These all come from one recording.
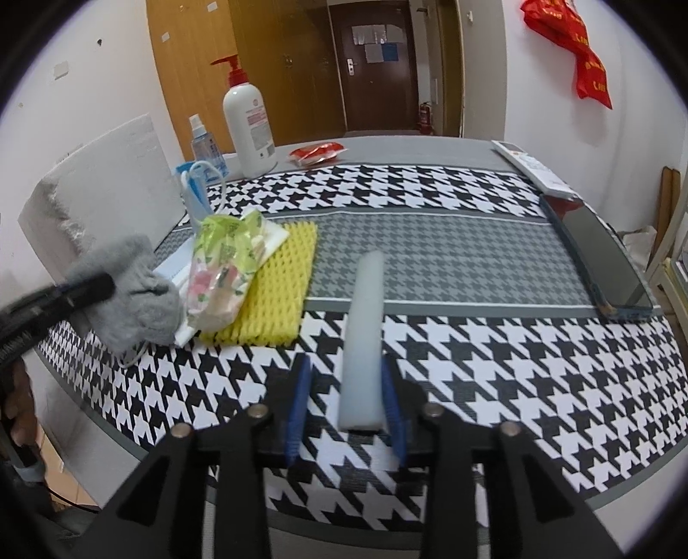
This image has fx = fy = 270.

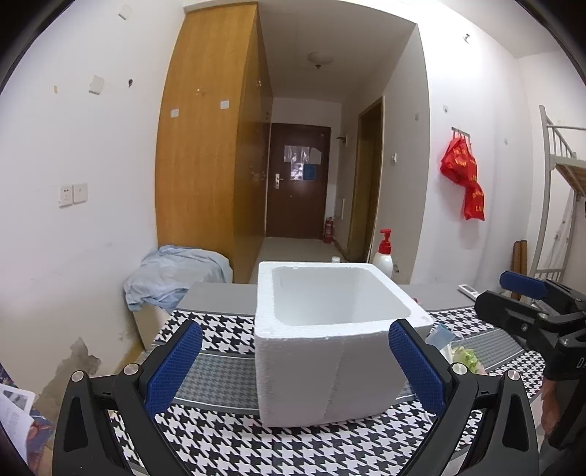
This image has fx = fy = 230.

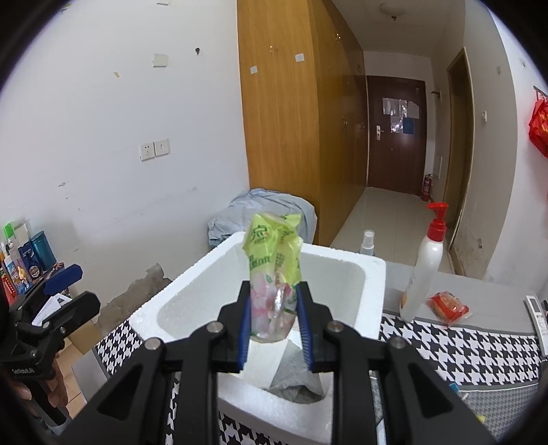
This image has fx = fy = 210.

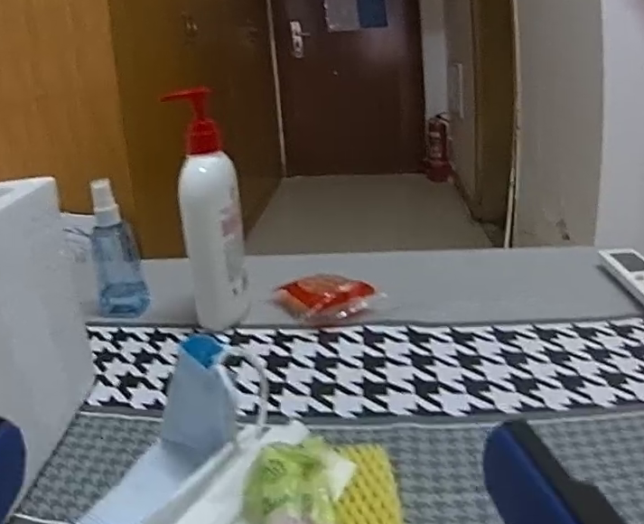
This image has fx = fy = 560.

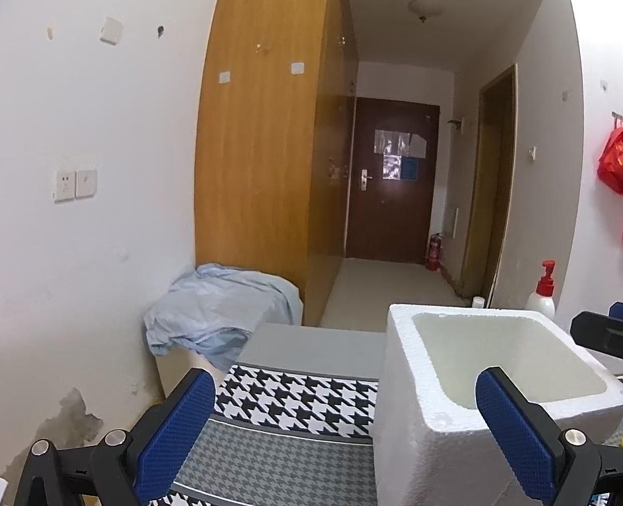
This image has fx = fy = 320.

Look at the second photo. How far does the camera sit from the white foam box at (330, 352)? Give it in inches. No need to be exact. 7 in
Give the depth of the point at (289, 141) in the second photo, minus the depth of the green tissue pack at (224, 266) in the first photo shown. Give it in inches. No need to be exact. 134 in
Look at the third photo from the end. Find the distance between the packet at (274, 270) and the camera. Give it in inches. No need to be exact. 4 in
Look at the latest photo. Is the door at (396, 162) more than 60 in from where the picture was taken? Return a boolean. True
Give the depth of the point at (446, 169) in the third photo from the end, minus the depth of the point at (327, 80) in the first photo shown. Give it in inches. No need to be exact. -14 in
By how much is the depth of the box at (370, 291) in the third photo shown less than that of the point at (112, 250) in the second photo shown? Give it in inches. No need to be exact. 30 in
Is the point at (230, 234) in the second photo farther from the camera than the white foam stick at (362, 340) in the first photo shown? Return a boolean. True
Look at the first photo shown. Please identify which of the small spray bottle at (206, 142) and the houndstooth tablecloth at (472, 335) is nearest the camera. The houndstooth tablecloth
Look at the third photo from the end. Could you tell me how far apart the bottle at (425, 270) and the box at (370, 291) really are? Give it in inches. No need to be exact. 6 in
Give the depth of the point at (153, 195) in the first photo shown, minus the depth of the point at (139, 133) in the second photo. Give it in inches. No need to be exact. -29 in
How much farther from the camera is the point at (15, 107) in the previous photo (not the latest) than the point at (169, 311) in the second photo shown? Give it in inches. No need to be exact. 16 in
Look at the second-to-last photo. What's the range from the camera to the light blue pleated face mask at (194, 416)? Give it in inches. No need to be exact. 11 in
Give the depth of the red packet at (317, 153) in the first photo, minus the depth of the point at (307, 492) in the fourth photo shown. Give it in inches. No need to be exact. 4 in
